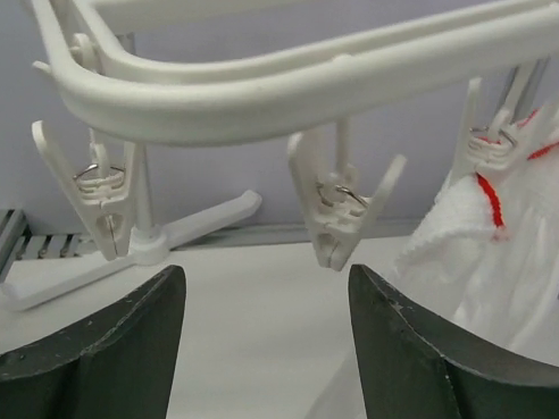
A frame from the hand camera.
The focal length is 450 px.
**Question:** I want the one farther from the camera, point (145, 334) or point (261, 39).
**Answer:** point (261, 39)

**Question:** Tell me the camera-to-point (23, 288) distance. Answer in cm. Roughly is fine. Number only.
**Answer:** 51

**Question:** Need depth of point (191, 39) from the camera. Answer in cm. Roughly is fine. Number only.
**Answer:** 55

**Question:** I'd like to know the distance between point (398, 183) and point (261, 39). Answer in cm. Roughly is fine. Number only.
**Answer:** 32

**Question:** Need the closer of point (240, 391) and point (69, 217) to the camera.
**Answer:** point (240, 391)

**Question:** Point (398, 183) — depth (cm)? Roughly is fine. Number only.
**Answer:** 72

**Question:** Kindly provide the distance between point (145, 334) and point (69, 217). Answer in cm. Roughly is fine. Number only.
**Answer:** 66

